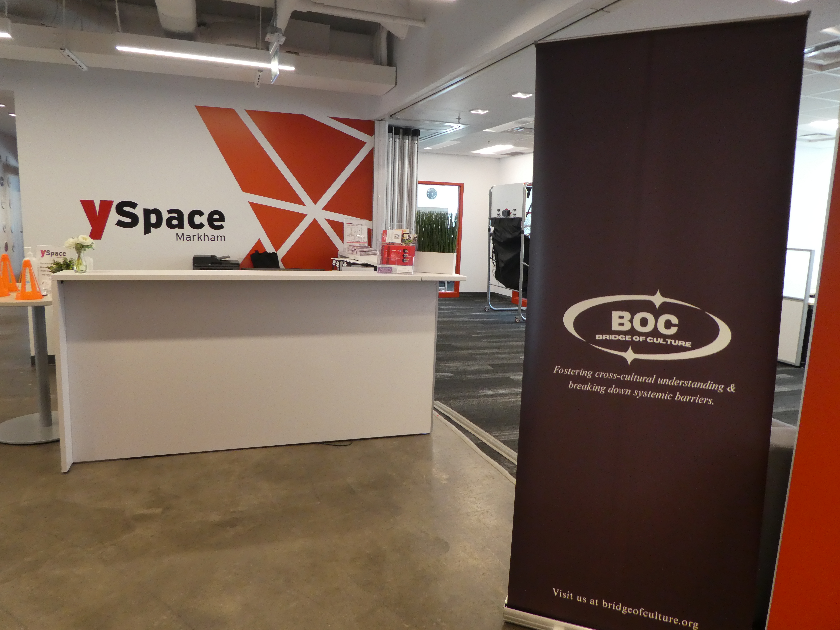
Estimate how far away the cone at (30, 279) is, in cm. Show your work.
Endpoints: (28, 259), (20, 300)
True span ≈ 25.3 cm
Span in the image = √((28 − 20)² + (300 − 259)²) = 42 px
Focal length ≈ 580 px
Distance from the camera = focal length × true span ÷ span in the image = 580 × 25.3 ÷ 42 = 349.4 cm
